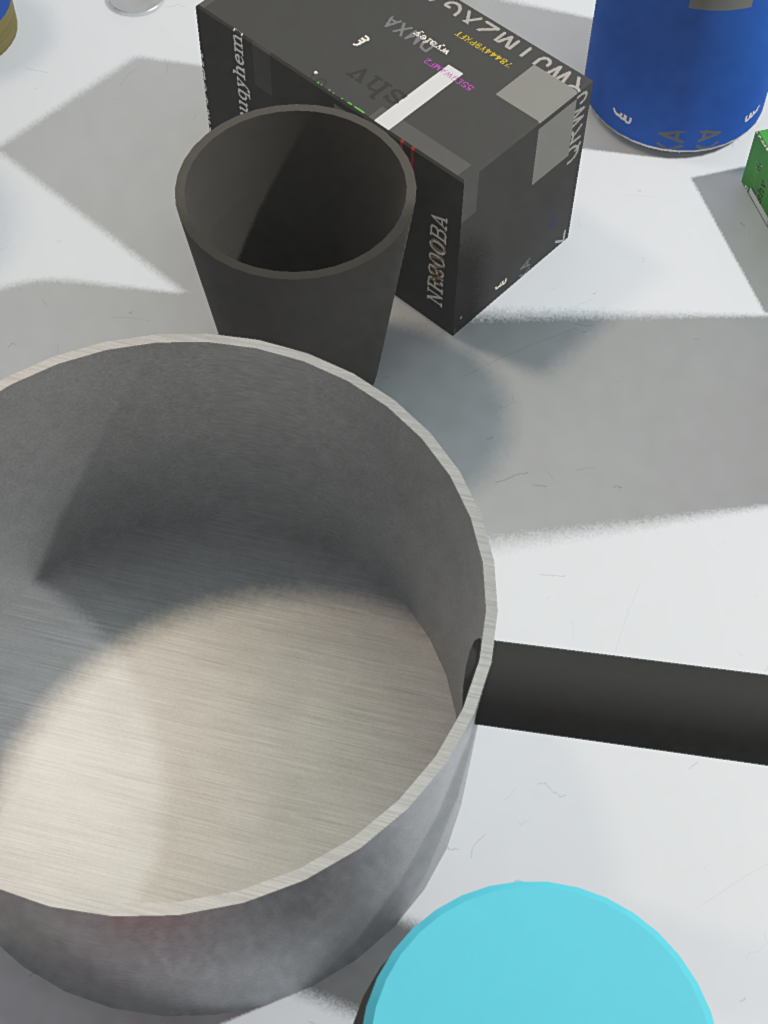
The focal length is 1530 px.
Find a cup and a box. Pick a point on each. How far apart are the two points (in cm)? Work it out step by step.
Cup: at (300, 221), depth ≈ 53.2 cm
Box: at (441, 109), depth ≈ 51.2 cm
Offset across the image ≈ 5.9 cm
Depth offset = 53.2 - 51.2 = 2.0 cm
Straight-line distance = √(offset across the image² + depth offset²) = √(5.9² + 2.0²) = 6.2 cm
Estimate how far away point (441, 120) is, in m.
0.509
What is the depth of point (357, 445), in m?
0.450
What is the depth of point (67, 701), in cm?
47.5
